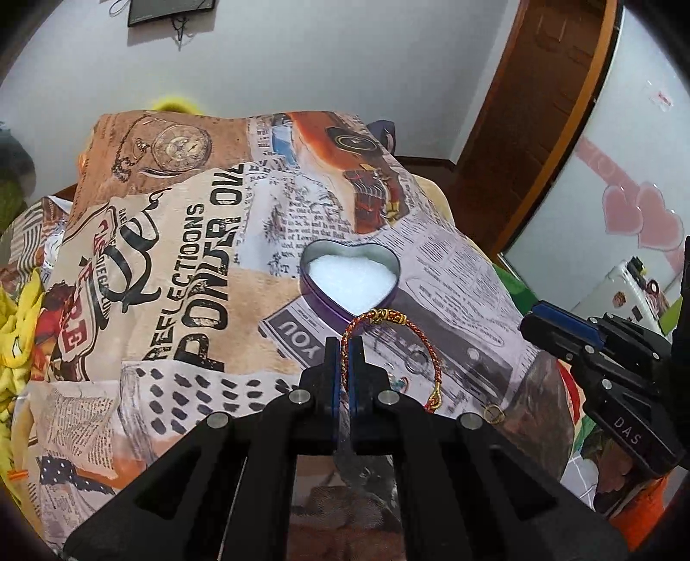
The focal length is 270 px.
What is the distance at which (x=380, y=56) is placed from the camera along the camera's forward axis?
3.535 ft

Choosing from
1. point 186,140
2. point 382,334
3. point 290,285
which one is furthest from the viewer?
point 186,140

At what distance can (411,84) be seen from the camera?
1.296m

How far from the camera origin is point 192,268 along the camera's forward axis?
0.234m

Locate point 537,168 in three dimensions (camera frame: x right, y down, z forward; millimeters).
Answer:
(1278, -731, 1315)

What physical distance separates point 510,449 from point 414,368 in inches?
6.75

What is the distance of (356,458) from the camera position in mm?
153

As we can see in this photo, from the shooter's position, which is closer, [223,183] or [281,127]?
[223,183]

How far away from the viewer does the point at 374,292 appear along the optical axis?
248 millimetres

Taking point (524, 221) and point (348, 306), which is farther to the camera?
point (524, 221)

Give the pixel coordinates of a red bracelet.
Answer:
(390, 345)

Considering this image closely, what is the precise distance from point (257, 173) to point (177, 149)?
24.6cm

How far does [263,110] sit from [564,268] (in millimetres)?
1624

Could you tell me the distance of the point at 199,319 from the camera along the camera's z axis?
17.7cm

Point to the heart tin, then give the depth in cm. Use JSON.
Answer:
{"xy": [350, 280], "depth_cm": 25.5}

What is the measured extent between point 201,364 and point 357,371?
0.126 meters

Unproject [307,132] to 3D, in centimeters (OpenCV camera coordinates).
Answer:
(-9.6, -36.9, 59.3)

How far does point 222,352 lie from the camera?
17.8 centimetres

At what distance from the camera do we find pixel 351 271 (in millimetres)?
262
